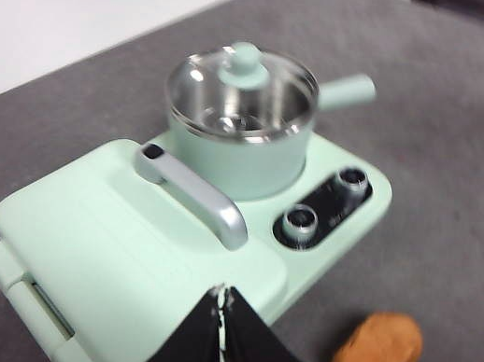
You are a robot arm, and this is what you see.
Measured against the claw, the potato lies right.
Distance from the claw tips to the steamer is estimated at 280mm.
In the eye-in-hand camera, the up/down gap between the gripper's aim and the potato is 175mm down.
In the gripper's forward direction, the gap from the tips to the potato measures 181mm.
